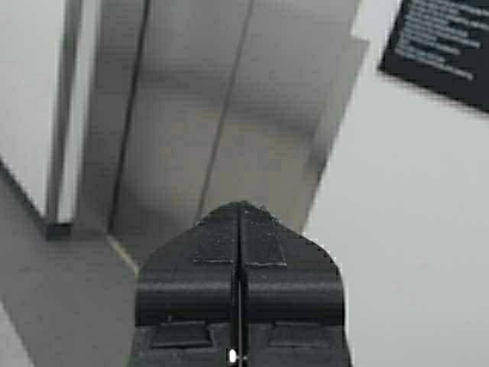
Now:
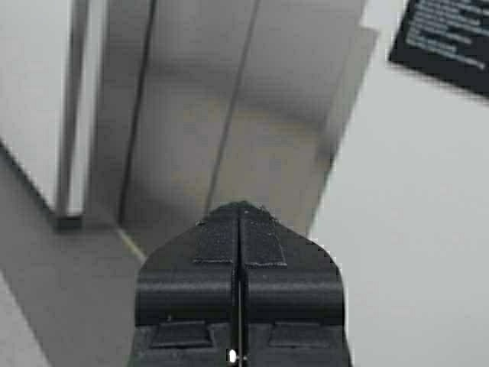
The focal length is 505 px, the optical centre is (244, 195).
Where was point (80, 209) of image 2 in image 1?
[69, 216]
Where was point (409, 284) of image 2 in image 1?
[399, 291]
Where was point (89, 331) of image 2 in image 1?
[78, 337]
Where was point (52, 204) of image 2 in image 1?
[40, 210]
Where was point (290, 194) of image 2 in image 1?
[281, 201]
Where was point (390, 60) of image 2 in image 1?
[378, 72]
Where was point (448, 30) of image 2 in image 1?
[436, 41]
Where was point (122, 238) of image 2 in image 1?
[111, 245]
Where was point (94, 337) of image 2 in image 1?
[83, 344]
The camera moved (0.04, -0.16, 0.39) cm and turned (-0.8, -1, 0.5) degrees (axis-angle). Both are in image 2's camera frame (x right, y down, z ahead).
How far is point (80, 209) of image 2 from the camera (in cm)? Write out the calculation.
Same point in image 1: (69, 216)
Lens distortion: small
Corrected for the turn = (69, 216) rotated by (0.8, 1, -0.5) degrees = (79, 210)
Shift in x = 79 - 80 = -1 px, too small to triangulate
Depth by eye: about 204.7 cm
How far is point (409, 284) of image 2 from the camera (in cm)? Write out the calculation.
Same point in image 1: (399, 291)
Lens distortion: small
Corrected for the turn = (399, 291) rotated by (0.8, 1, -0.5) degrees = (409, 283)
Shift in y = 283 - 284 = -1 px, too small to triangulate
Depth by eye: about 86.9 cm
